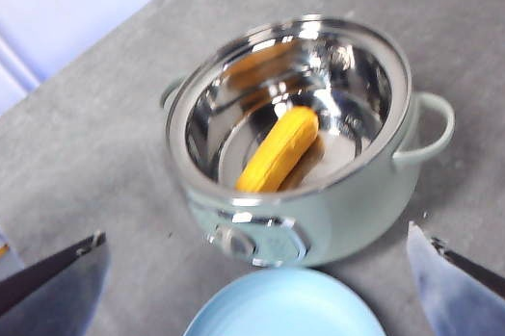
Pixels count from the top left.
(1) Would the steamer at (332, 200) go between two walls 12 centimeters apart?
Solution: no
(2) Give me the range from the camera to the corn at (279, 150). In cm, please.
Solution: 44.2 centimeters
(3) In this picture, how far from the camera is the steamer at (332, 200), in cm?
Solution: 34.8 centimeters
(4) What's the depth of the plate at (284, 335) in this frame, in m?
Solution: 0.402 meters
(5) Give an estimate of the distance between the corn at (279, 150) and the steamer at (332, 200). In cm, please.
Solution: 11.1 centimeters
